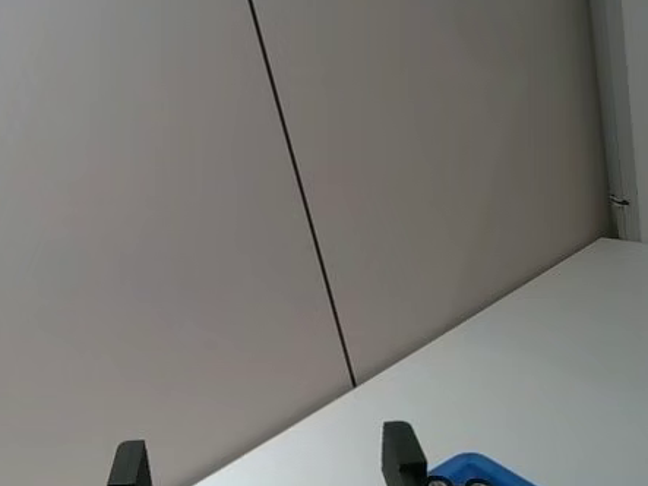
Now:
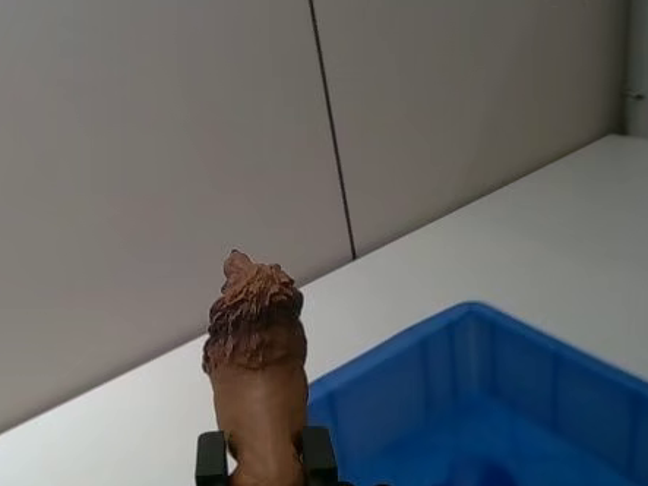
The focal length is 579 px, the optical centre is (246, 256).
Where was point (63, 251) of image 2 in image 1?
[53, 407]
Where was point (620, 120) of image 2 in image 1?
[610, 224]
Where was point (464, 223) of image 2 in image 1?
[463, 342]
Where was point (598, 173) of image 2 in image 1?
[594, 281]
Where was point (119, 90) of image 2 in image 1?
[104, 245]
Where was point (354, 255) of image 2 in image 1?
[353, 382]
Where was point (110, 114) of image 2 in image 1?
[97, 269]
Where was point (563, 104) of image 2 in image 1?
[551, 214]
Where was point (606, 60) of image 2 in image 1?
[587, 169]
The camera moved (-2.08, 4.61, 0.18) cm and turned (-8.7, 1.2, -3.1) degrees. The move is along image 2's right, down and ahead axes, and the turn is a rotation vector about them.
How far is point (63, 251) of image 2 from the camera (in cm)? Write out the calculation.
In image 1: (53, 407)
Lens distortion: small
Without the rotation = (53, 407) rotated by (8.7, -1.2, 3.1) degrees = (39, 306)
Disparity in y = 306 - 251 = 55 px
Pixels from centre = 306 - 256 = 50 px
Depth = (focal length * move down - pixels from centre * move ahead) / disparity = (579 * 4.61 - 50 * 0.18) / 55 = (2669.19 - 9) / 55 = 2660.19 / 55 = 48.4 cm
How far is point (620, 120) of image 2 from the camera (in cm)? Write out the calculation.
In image 1: (610, 224)
Lens distortion: small
Without the rotation = (610, 224) rotated by (8.7, -1.2, 3.1) degrees = (603, 155)
Disparity in y = 155 - 120 = 35 px
Pixels from centre = 155 - 256 = -101 px
Depth = (focal length * move down - pixels from centre * move ahead) / disparity = (579 * 4.61 - (-101) * 0.18) / 35 = (2669.19 - (-18.18)) / 35 = 2687.37 / 35 = 76.8 cm
